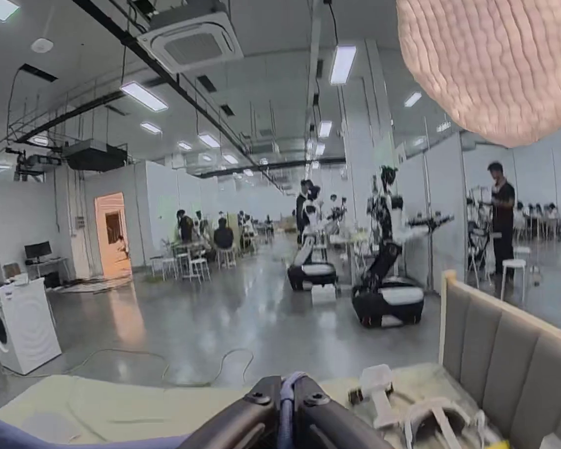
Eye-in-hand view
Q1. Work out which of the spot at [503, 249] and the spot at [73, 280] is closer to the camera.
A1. the spot at [503, 249]

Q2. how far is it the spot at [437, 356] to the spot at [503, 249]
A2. approx. 7.9 feet

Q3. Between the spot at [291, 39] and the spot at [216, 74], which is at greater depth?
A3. the spot at [216, 74]

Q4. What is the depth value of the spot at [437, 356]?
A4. approx. 5.8 feet

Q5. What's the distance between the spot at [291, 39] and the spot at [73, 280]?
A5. approx. 26.5 feet

